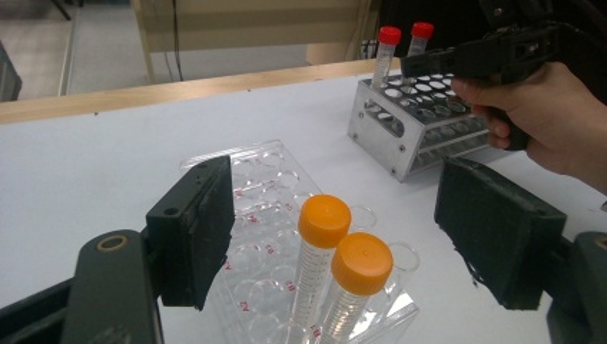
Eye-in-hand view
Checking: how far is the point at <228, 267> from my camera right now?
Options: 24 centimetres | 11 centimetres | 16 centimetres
16 centimetres
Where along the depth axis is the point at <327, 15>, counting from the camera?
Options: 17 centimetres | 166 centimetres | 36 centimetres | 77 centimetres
166 centimetres
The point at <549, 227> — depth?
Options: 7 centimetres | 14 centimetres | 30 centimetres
7 centimetres
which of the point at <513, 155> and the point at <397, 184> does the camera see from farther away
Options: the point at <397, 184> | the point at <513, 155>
the point at <513, 155>
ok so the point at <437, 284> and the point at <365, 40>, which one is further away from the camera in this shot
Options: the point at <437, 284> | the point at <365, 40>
the point at <365, 40>
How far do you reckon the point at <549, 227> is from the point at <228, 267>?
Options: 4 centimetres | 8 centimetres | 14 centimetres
14 centimetres
